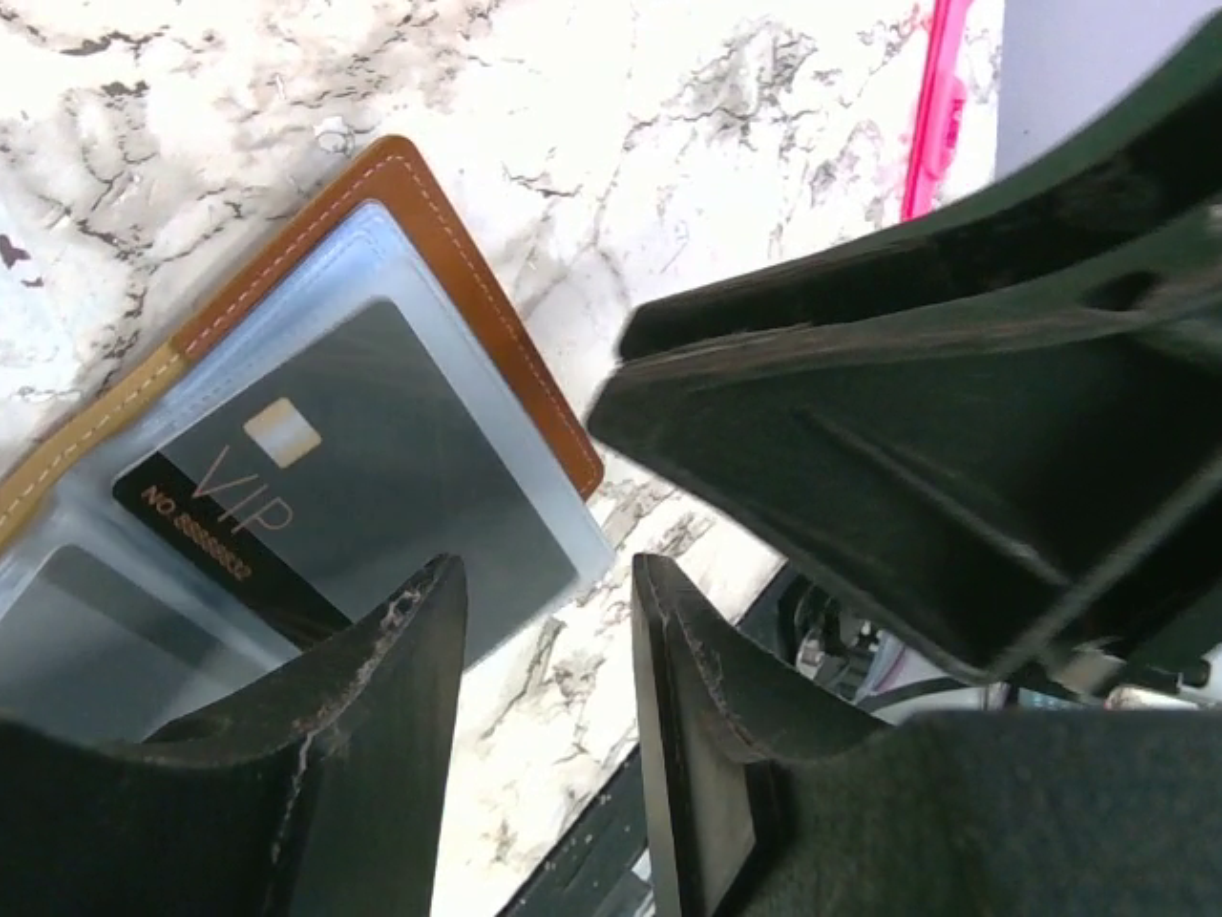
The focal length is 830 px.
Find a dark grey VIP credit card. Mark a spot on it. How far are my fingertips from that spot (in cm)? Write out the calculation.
Where the fingertips would meet: at (551, 573), depth ≈ 14.9 cm
Dark grey VIP credit card: at (338, 478), depth ≈ 15.1 cm
Ahead = object depth - fingertip depth = 15.1 - 14.9 = 0.2 cm
Right of the fingertips ≈ -3.9 cm
Down from the fingertips ≈ -1.7 cm
Distance = √(ahead² + right² + down²) = √(0.2² + (-3.9)² + (-1.7)²) = 4.3 cm
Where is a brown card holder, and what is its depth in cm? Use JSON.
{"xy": [390, 180], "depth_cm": 15.8}
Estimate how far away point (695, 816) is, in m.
0.08
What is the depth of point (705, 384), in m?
0.14
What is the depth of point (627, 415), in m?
0.14
